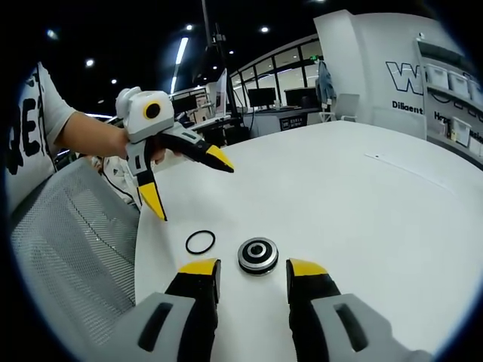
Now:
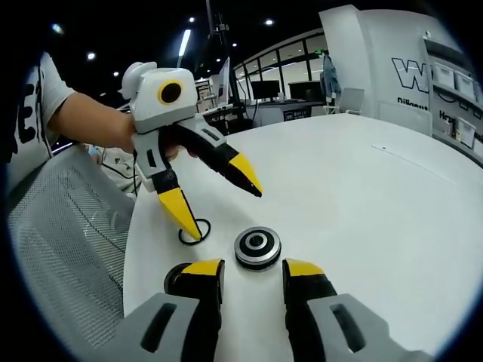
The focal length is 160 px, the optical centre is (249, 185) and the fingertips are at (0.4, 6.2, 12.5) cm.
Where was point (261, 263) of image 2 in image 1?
[262, 268]
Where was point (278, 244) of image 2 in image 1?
[276, 252]
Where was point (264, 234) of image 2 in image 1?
[263, 244]
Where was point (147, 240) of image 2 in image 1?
[155, 252]
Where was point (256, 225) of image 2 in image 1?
[256, 234]
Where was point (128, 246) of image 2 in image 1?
[137, 258]
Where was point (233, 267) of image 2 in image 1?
[237, 272]
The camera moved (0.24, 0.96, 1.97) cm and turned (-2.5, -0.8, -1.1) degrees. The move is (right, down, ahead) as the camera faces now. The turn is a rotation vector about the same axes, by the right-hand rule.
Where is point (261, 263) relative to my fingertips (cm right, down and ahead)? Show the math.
Same point in image 1: (262, 268)
Lens distortion: small
Corrected for the turn = (262, 268) rotated by (2.5, 0.8, 1.1) degrees = (262, 260)
Disparity in y = 260 − 263 = -3 px, too small to triangulate
Depth by eye ≈ 12.2 cm
Right of the camera ≈ 1.1 cm
Down from the camera ≈ 6.6 cm
From the fingertips = (right, down, depth) − fingertips = (1.1, 6.6, 12.2) − (0.4, 6.2, 12.5) = (0.7, 0.4, -0.3) cm
Is that point where the fingertips would close? yes
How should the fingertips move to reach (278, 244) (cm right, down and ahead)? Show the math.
Same point in image 1: (276, 252)
Lens distortion: small
Corrected for the turn = (276, 252) rotated by (2.5, 0.8, 1.1) degrees = (277, 245)
Disparity in x = 277 − 278 = -1 px, too small to triangulate
Depth by eye ≈ 13.2 cm
Right of the camera ≈ 2.6 cm
Down from the camera ≈ 5.2 cm
From the fingertips = (right, down, depth) − fingertips = (2.6, 5.2, 13.2) − (0.4, 6.2, 12.5) = (2.2, -1.0, 0.7) cm
Is that point where the fingertips would close? maybe
